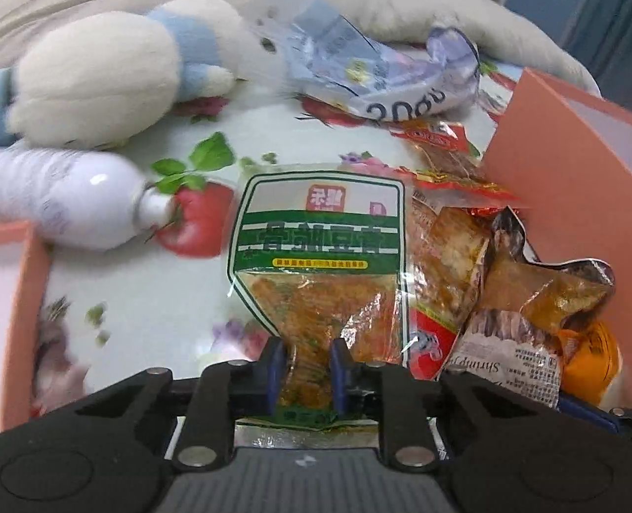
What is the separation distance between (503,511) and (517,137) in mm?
325

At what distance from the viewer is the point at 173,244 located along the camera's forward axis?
0.726ft

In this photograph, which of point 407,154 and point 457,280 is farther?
point 407,154

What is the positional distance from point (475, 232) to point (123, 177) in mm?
257

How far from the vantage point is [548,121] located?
0.247m

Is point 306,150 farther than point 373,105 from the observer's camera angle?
No

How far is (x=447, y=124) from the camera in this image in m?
0.381

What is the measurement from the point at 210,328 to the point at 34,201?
0.130 meters

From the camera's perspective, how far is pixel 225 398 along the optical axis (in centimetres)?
8.1

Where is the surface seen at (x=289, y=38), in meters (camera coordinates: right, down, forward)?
(-0.026, -0.221, 0.327)

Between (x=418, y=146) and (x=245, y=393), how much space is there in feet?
0.963

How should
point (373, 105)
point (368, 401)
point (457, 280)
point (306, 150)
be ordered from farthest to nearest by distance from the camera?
point (373, 105), point (306, 150), point (457, 280), point (368, 401)

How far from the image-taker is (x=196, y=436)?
0.064 m

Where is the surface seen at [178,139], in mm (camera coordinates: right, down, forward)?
(-115, -98, 284)

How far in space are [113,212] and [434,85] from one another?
1.014 ft

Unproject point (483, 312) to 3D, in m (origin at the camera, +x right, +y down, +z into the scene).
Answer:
(0.091, 0.030, 0.184)

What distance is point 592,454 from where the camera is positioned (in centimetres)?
4.9

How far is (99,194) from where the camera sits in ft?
0.581

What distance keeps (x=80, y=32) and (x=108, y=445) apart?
0.845ft

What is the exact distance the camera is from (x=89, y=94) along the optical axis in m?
0.185

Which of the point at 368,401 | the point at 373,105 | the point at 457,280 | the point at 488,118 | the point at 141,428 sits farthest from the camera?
the point at 488,118

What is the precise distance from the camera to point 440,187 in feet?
0.885

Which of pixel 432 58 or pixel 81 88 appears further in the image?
pixel 432 58
